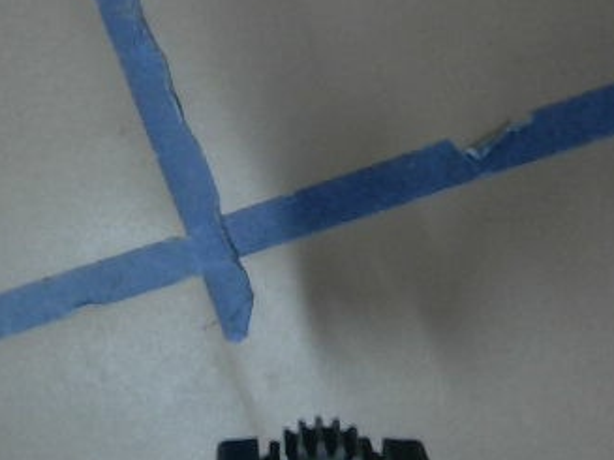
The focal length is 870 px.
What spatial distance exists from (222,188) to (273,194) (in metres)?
0.011

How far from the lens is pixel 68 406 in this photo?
0.202m

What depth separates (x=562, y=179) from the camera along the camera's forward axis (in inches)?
7.08

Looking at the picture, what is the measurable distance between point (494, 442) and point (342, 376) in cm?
3.6

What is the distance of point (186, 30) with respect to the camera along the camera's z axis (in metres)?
0.177

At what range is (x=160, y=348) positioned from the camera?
7.74 inches

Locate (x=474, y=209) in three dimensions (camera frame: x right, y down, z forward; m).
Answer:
(0.034, -0.004, 0.183)

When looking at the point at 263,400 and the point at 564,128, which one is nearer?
the point at 564,128

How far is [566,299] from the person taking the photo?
187mm

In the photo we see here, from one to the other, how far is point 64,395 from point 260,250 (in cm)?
5.8

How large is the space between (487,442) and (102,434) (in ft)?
0.286

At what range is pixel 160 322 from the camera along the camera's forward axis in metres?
0.195

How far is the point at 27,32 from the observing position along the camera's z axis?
180 mm

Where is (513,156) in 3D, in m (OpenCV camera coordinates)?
(0.042, -0.015, 0.179)

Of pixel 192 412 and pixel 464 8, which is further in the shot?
pixel 192 412

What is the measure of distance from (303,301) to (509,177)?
0.051 meters

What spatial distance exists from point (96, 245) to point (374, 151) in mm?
64

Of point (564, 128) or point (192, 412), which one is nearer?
point (564, 128)

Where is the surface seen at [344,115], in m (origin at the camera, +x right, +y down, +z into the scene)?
(0.008, -0.024, 0.180)

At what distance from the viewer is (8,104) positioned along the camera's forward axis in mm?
184

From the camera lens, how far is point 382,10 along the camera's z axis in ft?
0.569
